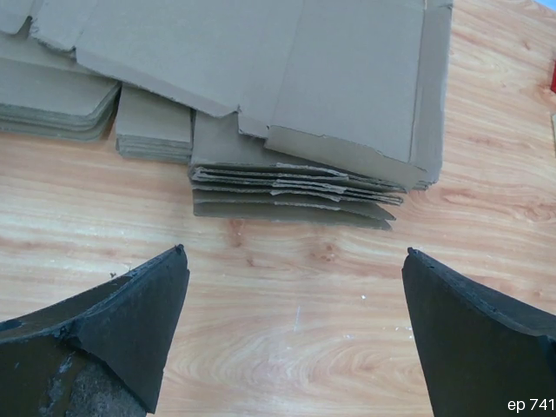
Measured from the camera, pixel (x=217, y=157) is 31.0 cm away.
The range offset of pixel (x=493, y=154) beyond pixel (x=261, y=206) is 15.9 cm.
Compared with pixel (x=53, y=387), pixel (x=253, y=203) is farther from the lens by 22.4 cm.
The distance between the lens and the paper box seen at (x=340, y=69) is 37.4 cm.
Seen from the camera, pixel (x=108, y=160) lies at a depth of 31.9 cm.
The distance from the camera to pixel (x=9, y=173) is 29.6 cm.
